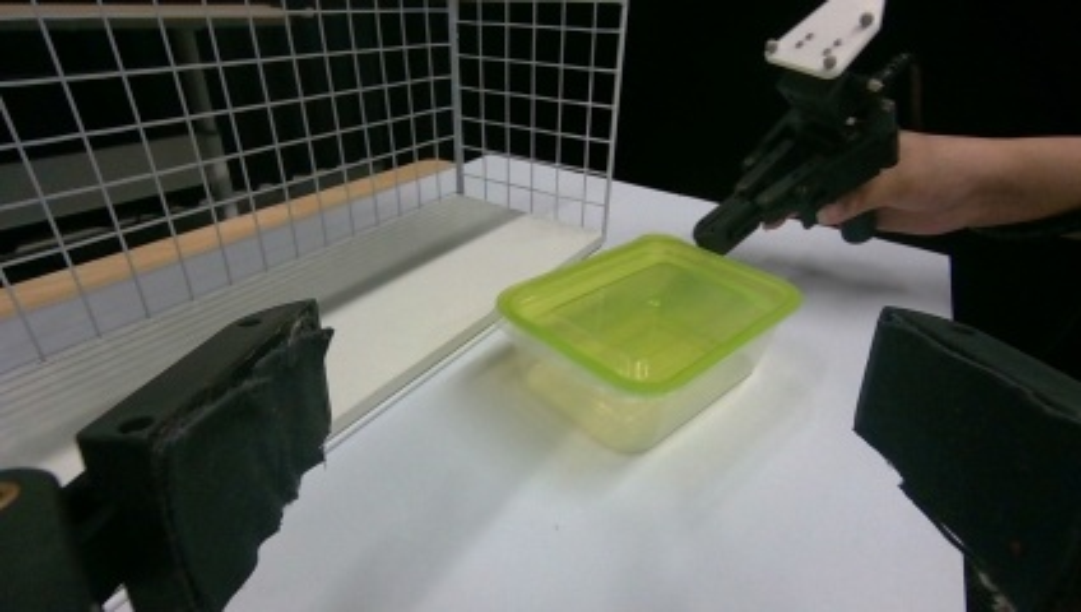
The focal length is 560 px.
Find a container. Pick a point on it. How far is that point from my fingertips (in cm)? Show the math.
Where the fingertips would meet: pixel (587, 343), depth ≈ 11.4 cm
Container: pixel (648, 335), depth ≈ 35.1 cm
Ahead = object depth - fingertip depth = 35.1 - 11.4 = 23.7 cm
Right of the fingertips ≈ 5.9 cm
Down from the fingertips ≈ 1.1 cm
Straight-line distance = sqrt(ahead^2 + right^2 + down^2) = sqrt(23.7^2 + 5.9^2 + 1.1^2) = 24.4 cm
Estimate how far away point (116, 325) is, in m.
0.318
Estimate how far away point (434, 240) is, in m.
0.433
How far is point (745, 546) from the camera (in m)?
0.222
